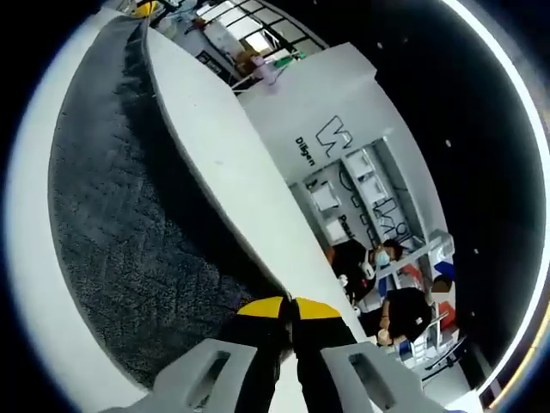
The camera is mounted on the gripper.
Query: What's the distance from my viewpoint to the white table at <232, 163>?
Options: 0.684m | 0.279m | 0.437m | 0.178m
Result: 0.437m
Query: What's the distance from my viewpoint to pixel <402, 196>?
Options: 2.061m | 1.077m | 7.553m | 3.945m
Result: 2.061m
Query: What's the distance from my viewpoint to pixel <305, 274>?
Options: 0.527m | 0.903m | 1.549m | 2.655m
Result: 0.527m
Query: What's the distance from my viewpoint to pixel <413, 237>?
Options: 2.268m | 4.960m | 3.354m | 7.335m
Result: 2.268m
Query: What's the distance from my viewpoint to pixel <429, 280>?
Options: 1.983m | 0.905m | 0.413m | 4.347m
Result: 1.983m
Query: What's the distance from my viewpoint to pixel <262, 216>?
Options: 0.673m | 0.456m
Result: 0.456m
